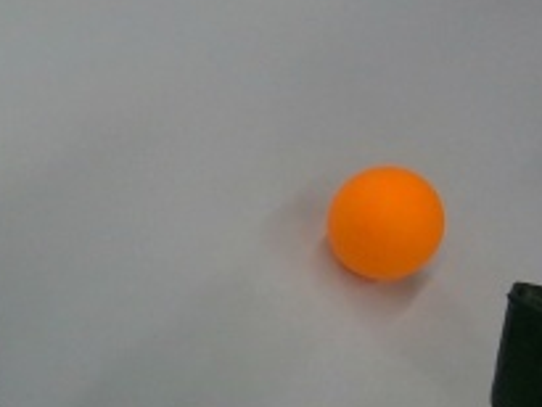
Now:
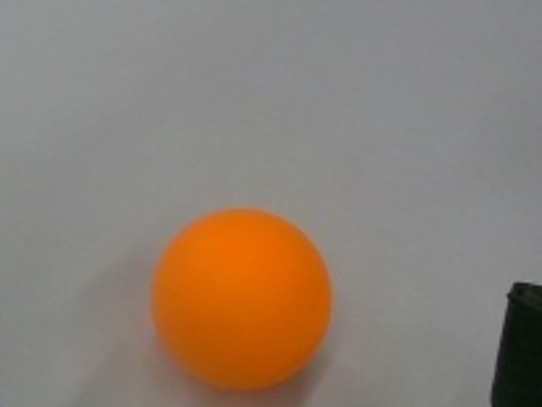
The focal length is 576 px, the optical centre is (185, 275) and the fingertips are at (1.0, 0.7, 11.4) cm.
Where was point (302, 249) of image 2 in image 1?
[428, 199]
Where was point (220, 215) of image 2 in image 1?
[376, 173]
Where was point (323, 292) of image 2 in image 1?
[439, 226]
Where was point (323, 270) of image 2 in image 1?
[441, 212]
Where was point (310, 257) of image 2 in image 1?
[433, 204]
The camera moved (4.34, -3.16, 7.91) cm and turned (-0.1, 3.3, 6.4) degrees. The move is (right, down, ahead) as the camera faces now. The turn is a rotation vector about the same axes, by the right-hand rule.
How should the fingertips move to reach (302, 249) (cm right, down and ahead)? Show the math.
Same point in image 1: (428, 199)
Lens distortion: small
Without the rotation = (428, 199) rotated by (0.1, -3.3, -6.4) degrees = (380, 175)
Shift in x = 380 - 302 = 78 px
Pixels from centre = 380 - 185 = 195 px
Depth = (focal length * move right - pixels from centre * move ahead) / shift = (576 * 4.34 - 195 * 7.91) / 78 = (2499.84 - 1542.45) / 78 = 957.39 / 78 = 12.3 cm
Right of the camera = (x - centre x) * depth / focal length = (302 - 185) * 12.3 / 576 = 2.5 cm
Down from the camera = (y - centre y) * depth / focal length = (249 - 275) * 12.3 / 576 = -0.6 cm
From the fingertips = (right, down, depth) - fingertips = (2.5, -0.6, 12.3) - (1.0, 0.7, 11.4) = (1.5, -1.3, 0.9) cm
Would closing now pinch that exact spot? maybe
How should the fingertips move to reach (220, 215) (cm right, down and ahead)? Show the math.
Same point in image 1: (376, 173)
Lens distortion: small
Without the rotation = (376, 173) rotated by (0.1, -3.3, -6.4) degrees = (328, 155)
Shift in x = 328 - 220 = 108 px
Pixels from centre = 328 - 185 = 143 px
Depth = (focal length * move right - pixels from centre * move ahead) / shift = (576 * 4.34 - 143 * 7.91) / 108 = (2499.84 - 1131.13) / 108 = 1368.71 / 108 = 12.7 cm
Right of the camera = (x - centre x) * depth / focal length = (220 - 185) * 12.7 / 576 = 0.8 cm
Down from the camera = (y - centre y) * depth / focal length = (215 - 275) * 12.7 / 576 = -1.3 cm
From the fingertips = (right, down, depth) - fingertips = (0.8, -1.3, 12.7) - (1.0, 0.7, 11.4) = (-0.2, -2.0, 1.3) cm
Would closing now pinch that exact spot? no
